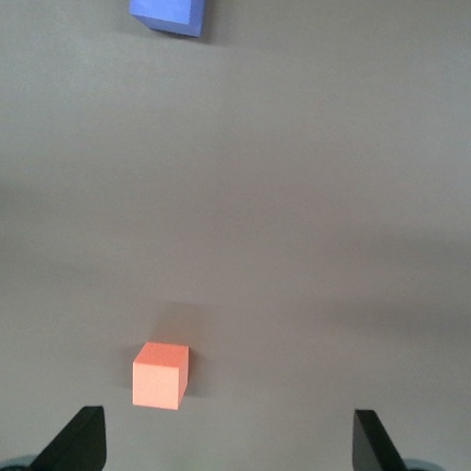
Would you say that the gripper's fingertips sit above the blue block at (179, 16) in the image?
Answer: no
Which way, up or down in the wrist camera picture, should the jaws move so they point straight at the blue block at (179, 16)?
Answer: up
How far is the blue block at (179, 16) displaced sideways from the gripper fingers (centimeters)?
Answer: left by 6.7 cm
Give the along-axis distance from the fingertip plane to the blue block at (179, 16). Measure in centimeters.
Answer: 28.0 cm
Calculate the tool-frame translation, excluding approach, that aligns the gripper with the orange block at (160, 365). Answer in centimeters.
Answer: left by 11.4 cm and down by 11.4 cm
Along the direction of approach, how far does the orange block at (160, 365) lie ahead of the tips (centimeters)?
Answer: 36.5 cm
